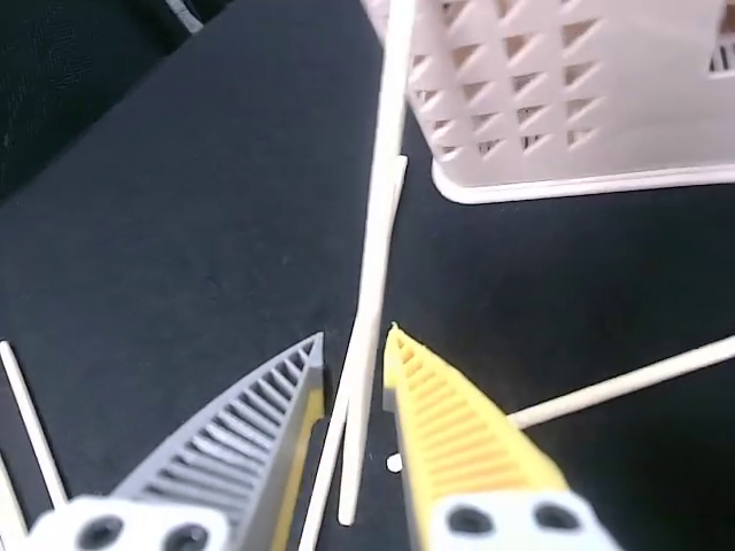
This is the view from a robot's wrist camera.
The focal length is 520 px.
Checking pixel (487,385) against pixel (140,530), the one with less depth is pixel (140,530).
The distance between the lens and pixel (575,433) is 18.3 cm.
Pixel (578,28) and pixel (416,378) sit about 11.1 cm from each other.
Seen from the camera, pixel (604,413) lies at a depth of 18.2 cm.
Of pixel (124,222) and pixel (416,378), the one sitting further away is pixel (124,222).
Measured point to point, pixel (604,413) and pixel (575,433) are 1.2 cm apart.
In this image, the depth of pixel (578,28) is roughly 14.9 cm.
